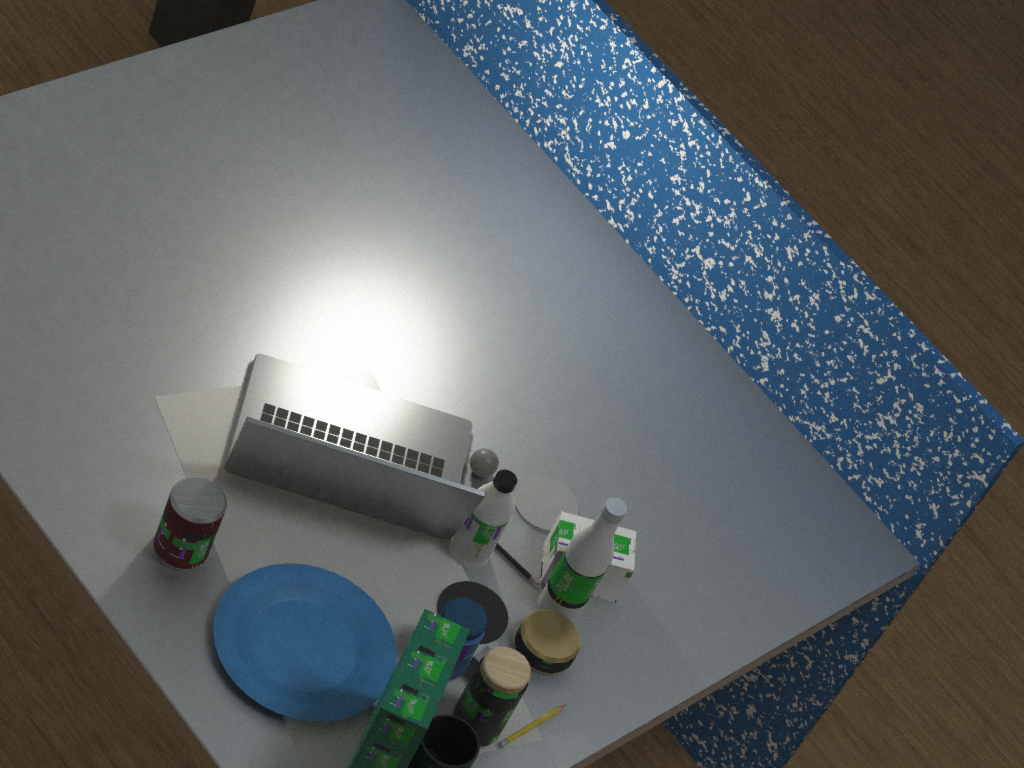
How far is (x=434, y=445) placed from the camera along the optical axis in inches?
140.50

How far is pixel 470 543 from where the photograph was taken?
11.239 ft

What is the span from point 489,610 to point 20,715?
3.003 ft

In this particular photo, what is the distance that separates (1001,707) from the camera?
15.047ft

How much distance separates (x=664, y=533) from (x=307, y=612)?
1.876 feet

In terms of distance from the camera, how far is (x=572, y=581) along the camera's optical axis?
3380 mm

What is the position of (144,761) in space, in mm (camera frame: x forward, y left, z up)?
(3951, 570, -586)

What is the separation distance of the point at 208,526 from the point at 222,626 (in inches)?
5.12

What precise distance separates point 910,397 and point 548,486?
1.756 ft

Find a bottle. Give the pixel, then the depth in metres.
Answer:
(583, 563), 3.350 metres

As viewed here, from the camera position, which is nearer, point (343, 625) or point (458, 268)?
point (343, 625)

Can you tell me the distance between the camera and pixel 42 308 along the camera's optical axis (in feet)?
11.546

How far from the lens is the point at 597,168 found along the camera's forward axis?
3.977 m

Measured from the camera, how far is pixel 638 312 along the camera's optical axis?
389.0 centimetres

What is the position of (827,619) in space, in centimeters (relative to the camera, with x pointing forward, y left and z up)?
(361.2, -44.8, -33.4)

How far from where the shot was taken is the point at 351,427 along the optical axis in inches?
139.43

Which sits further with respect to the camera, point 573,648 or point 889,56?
point 889,56

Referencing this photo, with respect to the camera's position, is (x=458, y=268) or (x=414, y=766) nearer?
(x=414, y=766)
